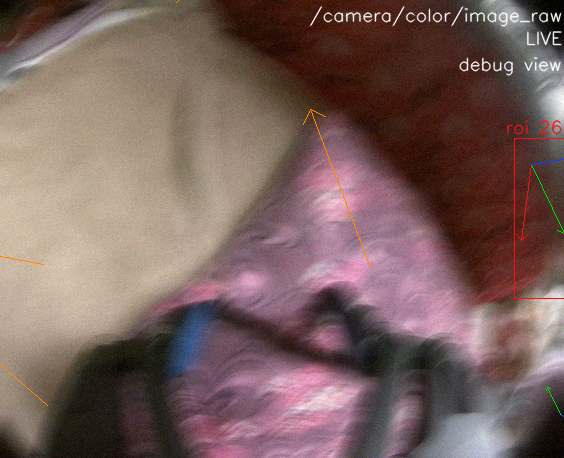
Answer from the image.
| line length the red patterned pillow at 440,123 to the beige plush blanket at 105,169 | 42.2 cm |
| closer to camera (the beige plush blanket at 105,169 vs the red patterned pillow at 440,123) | the beige plush blanket |
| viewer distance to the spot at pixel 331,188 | 16.1 cm |
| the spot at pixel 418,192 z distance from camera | 34.8 cm |
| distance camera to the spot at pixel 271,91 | 20.8 cm |
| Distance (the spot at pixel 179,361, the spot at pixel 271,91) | 25.5 cm |
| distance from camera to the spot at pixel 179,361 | 6.3 cm |
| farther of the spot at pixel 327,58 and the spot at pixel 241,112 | the spot at pixel 327,58 |
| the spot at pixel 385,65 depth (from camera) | 21.9 cm |
